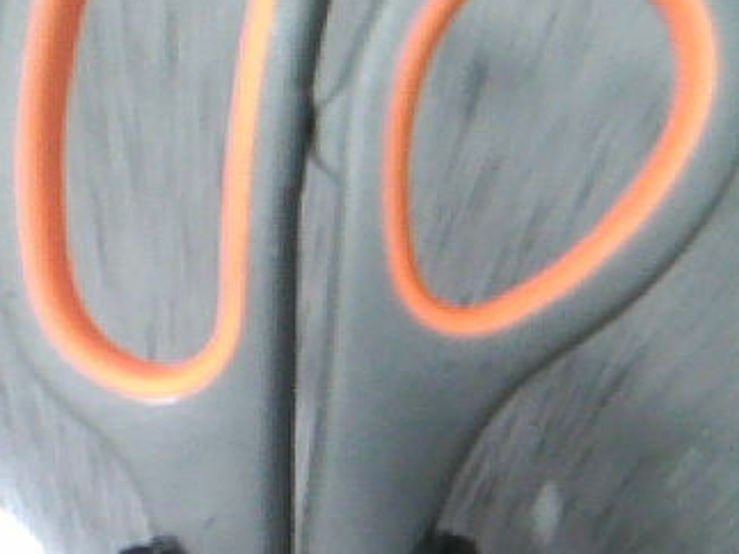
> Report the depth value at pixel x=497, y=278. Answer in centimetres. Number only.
20.3
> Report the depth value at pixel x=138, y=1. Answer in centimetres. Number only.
20.7
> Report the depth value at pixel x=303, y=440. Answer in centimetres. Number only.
17.3
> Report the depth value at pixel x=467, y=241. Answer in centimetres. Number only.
20.4
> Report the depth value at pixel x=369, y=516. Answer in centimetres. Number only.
11.3
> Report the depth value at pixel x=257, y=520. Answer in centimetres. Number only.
11.3
